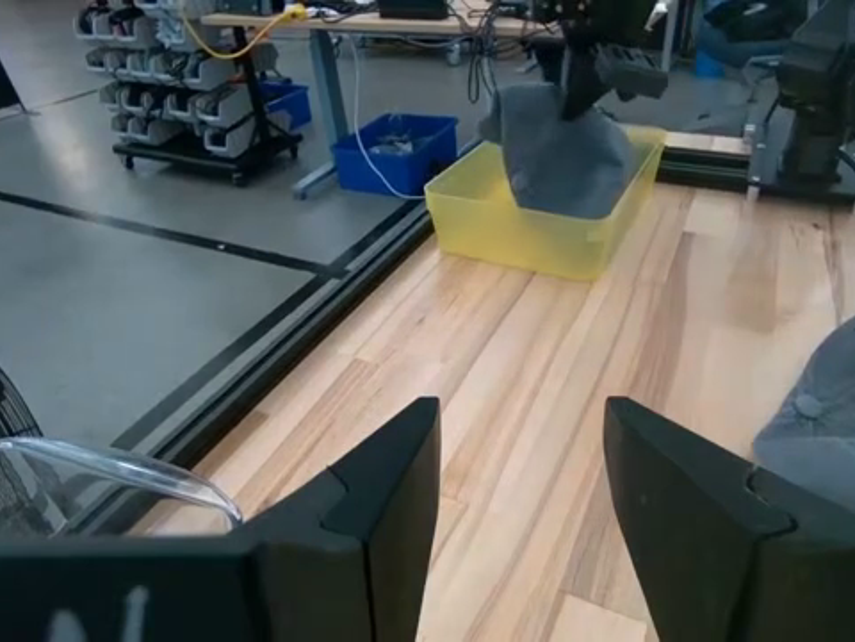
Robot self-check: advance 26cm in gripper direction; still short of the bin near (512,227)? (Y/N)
Y
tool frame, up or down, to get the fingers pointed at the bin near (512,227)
down
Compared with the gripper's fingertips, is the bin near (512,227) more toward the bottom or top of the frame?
top
